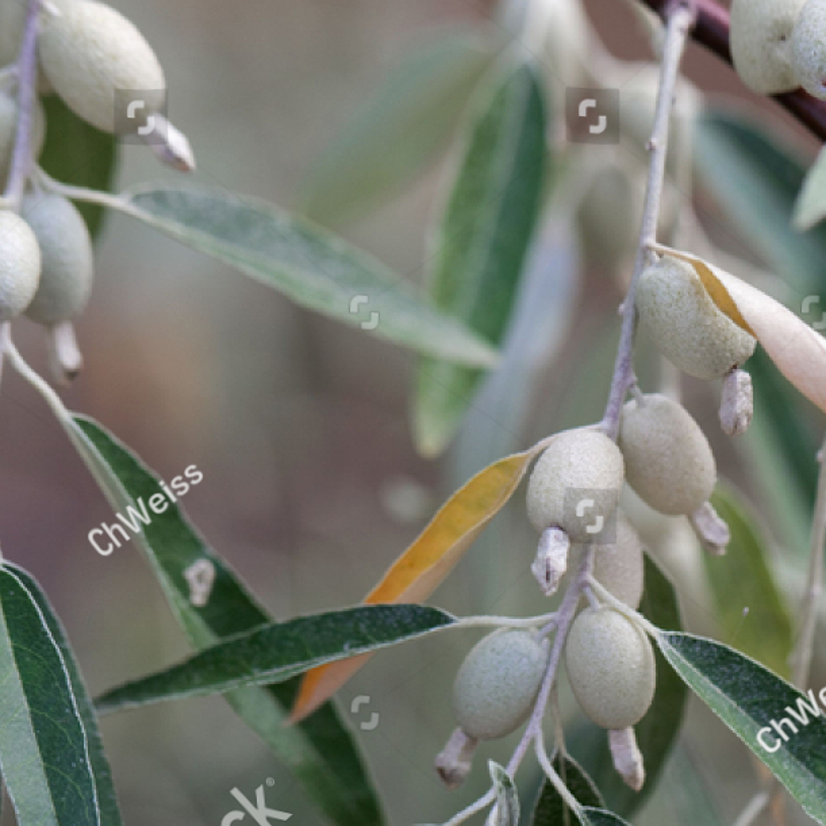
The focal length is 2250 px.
d(the silvery white berry @ [58, 258], the yellowing leaf @ [423, 564]) = 4 cm
